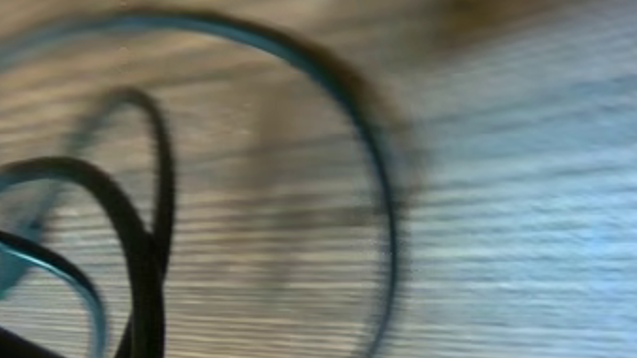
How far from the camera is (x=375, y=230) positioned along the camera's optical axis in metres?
0.147

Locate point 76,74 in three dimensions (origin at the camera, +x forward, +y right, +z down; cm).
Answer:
(15.2, -6.3, -2.7)

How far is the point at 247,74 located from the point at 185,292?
80 millimetres

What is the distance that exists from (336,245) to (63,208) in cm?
8.9

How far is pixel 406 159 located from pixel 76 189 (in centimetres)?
10.0

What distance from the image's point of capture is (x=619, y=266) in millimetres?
132

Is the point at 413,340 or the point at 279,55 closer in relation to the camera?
the point at 279,55

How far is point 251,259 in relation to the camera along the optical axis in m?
0.167

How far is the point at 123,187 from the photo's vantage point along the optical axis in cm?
16.8

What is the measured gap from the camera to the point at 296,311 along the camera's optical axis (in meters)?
0.171

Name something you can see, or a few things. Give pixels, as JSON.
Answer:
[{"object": "black cable", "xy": [136, 302]}]

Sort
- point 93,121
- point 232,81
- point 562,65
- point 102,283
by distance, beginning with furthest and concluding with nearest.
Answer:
point 102,283 > point 93,121 > point 232,81 > point 562,65

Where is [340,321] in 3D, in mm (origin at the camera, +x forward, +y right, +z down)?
(168, 5, 38)

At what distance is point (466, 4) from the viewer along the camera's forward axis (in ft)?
0.372

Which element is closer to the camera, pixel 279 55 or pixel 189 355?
pixel 279 55

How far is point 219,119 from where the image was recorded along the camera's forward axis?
0.145 metres

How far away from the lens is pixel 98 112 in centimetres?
15.7

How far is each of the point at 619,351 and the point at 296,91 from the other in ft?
0.294
